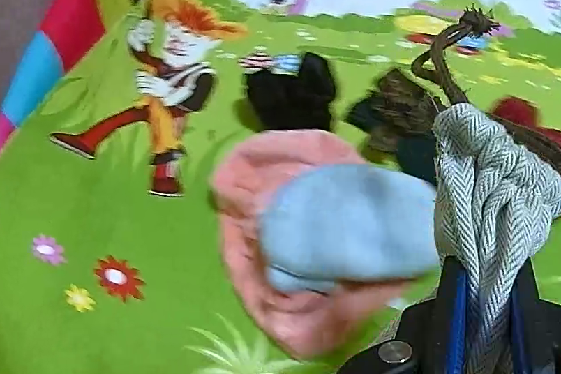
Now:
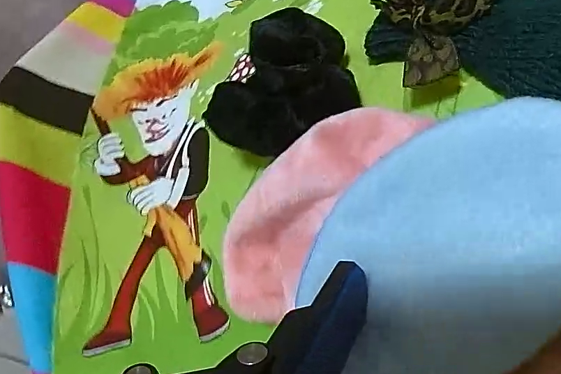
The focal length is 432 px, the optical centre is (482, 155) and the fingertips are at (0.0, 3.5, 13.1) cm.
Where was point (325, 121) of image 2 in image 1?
[323, 131]
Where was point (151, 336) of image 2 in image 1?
[110, 168]
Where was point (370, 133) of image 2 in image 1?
[343, 153]
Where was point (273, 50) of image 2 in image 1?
[311, 77]
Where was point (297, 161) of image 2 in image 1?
[305, 142]
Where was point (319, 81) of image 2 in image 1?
[321, 109]
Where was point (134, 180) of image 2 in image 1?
[146, 65]
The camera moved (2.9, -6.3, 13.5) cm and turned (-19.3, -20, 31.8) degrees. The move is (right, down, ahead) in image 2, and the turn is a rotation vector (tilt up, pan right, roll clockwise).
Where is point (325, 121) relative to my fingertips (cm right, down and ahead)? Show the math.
Match in image 1: (323, 131)
Lens distortion: small
Corrected for the turn = (323, 131) rotated by (19.3, 20, -31.8) degrees = (442, 38)
Shift in x = 442 - 325 = 117 px
Pixels from centre = 442 - 482 = -40 px
Depth = (focal length × move right - pixels from centre × move ahead) / shift = (432 × 2.9 - (-40) × 13.5) / 117 = (1252.8 - (-540)) / 117 = 1792.8 / 117 = 15.3 cm
Right of the camera ≈ -5.9 cm
Down from the camera ≈ -1.3 cm
Offset = (right, down, depth) - fingertips = (-5.9, -1.3, 15.3) - (0.0, 3.5, 13.1) = (-5.9, -4.8, 2.2) cm
Between the fingers? no
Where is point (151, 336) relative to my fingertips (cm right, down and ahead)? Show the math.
Match in image 1: (110, 168)
Lens distortion: too large to triangulate
Depth by eye ≈ 17.2 cm
Right of the camera ≈ -18.5 cm
Down from the camera ≈ 10.1 cm
Offset = (right, down, depth) - fingertips = (-18.5, 10.1, 17.2) - (0.0, 3.5, 13.1) = (-18.5, 6.6, 4.1) cm
Between the fingers? no
